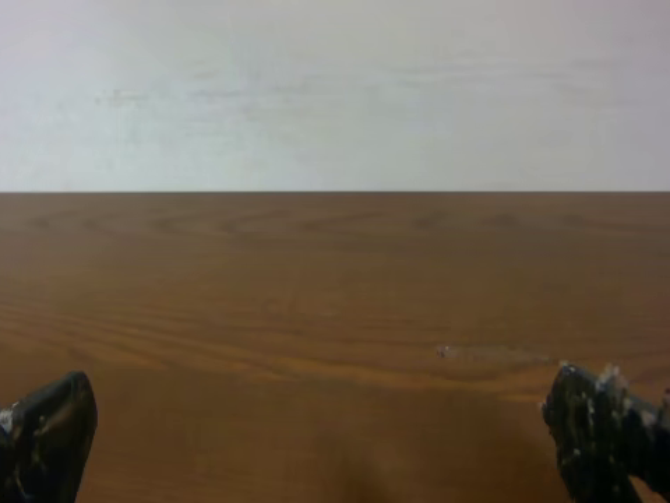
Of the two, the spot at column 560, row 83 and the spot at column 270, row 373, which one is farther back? the spot at column 560, row 83
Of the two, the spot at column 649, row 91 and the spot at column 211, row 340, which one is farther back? the spot at column 649, row 91
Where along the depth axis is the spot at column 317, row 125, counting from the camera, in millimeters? 595 mm
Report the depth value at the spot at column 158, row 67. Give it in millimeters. 587 mm
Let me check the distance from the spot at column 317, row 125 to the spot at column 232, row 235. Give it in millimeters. 189 mm
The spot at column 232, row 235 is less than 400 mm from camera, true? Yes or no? no
